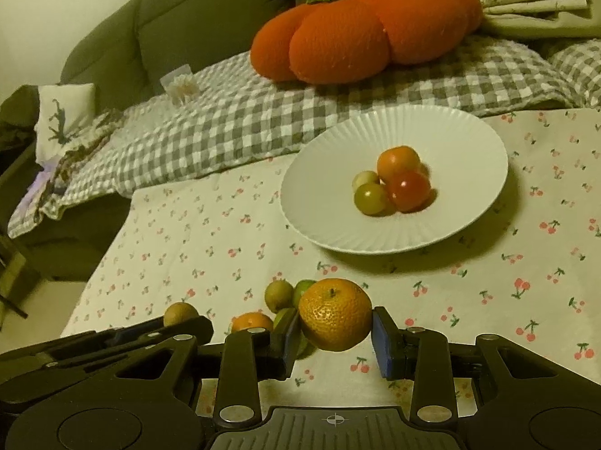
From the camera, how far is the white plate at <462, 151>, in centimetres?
30.0 cm.
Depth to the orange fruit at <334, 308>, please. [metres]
0.126 m.
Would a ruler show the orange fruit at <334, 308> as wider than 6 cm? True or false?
False.
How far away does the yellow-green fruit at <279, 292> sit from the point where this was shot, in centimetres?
25.4 cm.
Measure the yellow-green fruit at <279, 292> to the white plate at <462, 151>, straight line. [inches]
8.3 in.
